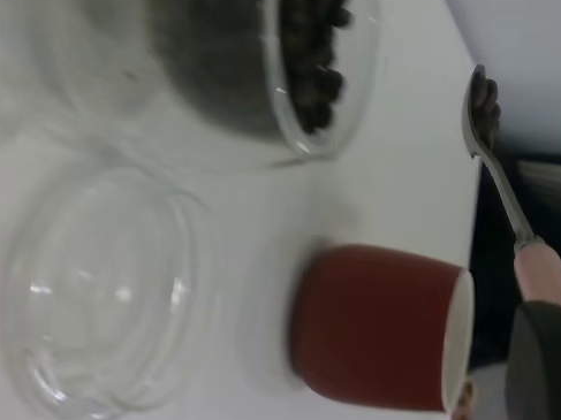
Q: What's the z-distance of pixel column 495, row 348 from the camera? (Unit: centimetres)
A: Pixel column 495, row 348 has a depth from the camera of 132.7 cm.
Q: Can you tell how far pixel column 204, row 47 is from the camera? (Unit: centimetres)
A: Measured from the camera, pixel column 204, row 47 is 18.6 cm away.
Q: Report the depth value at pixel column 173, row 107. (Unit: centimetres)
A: In this image, the depth of pixel column 173, row 107 is roughly 27.6 cm.
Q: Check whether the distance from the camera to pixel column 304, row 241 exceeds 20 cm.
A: Yes.
